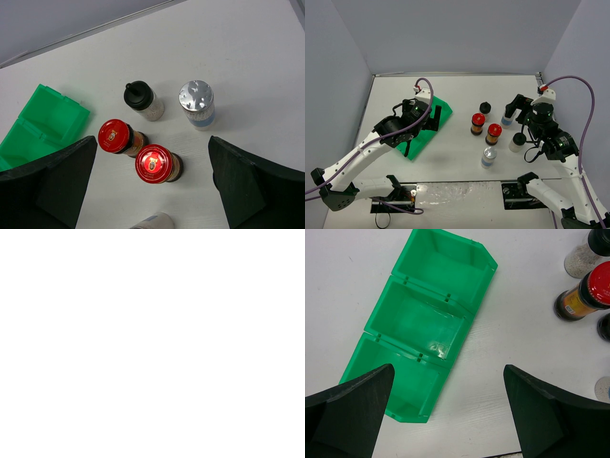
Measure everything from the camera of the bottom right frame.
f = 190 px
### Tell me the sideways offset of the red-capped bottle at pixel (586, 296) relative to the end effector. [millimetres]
207 millimetres right

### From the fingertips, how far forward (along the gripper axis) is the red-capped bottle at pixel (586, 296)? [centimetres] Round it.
16 centimetres

